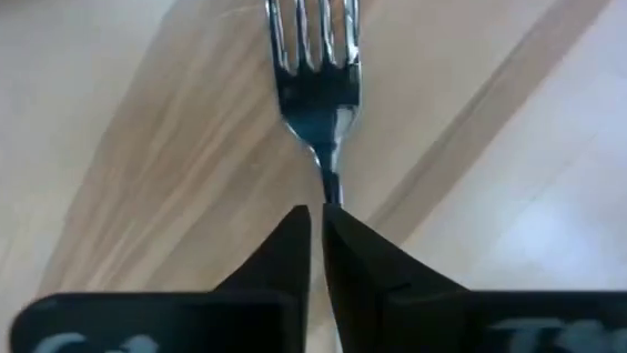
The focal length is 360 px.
finger alignment to the fork at (x=314, y=77):
left by 0.0 inches; up by 1.7 inches
the fork at (x=314, y=77) observed depth:
4.0 inches
